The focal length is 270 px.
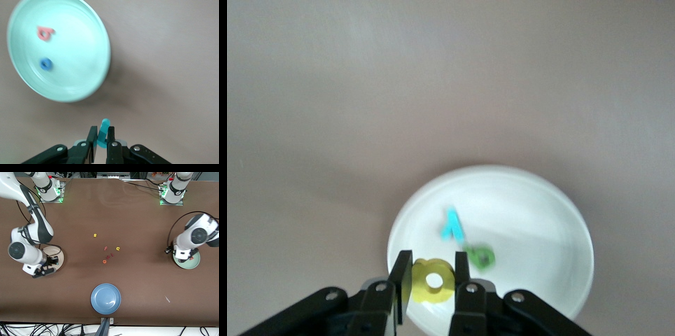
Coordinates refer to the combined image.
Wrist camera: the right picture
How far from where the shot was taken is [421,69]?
0.25 meters

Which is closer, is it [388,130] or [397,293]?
[397,293]

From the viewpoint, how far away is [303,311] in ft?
0.33

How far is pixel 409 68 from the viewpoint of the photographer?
251 millimetres

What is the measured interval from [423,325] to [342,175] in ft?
0.59

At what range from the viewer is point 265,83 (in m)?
0.26

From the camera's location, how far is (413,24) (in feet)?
0.80

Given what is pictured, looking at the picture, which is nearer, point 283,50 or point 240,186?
point 283,50

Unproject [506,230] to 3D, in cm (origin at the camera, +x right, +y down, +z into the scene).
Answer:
(5.4, 6.2, 27.3)

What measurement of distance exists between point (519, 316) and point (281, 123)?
0.28 m

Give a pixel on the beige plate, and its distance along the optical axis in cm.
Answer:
(535, 203), 25.9 cm

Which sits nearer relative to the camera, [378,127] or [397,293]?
[397,293]

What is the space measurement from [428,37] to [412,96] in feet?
0.18

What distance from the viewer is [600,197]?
0.870ft

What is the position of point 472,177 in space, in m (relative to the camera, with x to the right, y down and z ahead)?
(0.018, 0.008, 0.256)

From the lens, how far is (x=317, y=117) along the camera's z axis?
10.52 inches

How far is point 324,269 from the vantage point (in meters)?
0.31

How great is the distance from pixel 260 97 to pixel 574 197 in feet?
1.07
